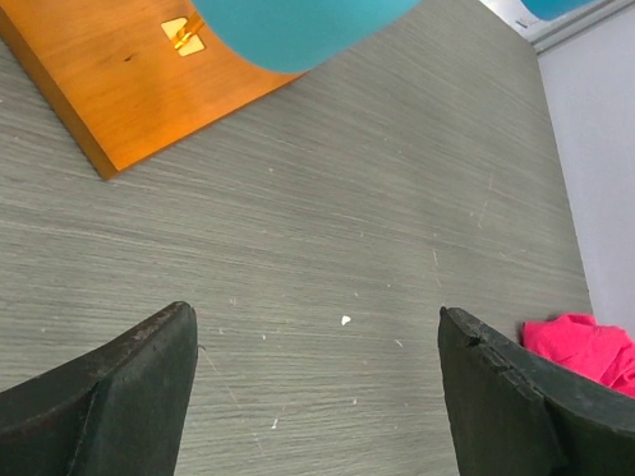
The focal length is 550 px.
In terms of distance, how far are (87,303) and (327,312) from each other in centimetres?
18.3

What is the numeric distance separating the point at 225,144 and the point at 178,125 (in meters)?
0.053

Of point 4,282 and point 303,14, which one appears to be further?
point 4,282

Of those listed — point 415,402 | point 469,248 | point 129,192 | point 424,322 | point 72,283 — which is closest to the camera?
point 72,283

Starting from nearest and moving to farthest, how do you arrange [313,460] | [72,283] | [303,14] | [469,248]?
[303,14] < [72,283] < [313,460] < [469,248]

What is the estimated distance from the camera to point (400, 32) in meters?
0.628

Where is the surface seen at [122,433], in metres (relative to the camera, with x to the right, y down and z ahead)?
(-0.034, 0.034, 0.095)

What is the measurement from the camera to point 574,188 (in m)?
0.858

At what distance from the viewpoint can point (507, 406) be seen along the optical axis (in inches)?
3.64

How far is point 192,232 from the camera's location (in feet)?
1.190

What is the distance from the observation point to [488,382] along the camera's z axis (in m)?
0.103

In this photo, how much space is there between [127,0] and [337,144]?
0.208m

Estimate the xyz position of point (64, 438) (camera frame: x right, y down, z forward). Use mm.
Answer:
(-34, 27, 74)

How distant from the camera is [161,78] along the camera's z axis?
0.358m

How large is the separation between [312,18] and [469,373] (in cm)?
13.0

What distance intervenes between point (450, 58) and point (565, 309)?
360 millimetres

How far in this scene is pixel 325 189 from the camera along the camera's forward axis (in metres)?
0.464

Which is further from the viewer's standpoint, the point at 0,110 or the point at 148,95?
the point at 148,95

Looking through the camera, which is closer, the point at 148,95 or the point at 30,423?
the point at 30,423

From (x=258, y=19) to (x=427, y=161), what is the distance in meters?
0.421

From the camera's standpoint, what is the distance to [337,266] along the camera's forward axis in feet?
1.471

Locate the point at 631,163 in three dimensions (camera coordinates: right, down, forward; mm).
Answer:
(462, -109, 801)

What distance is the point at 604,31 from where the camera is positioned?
0.872 meters
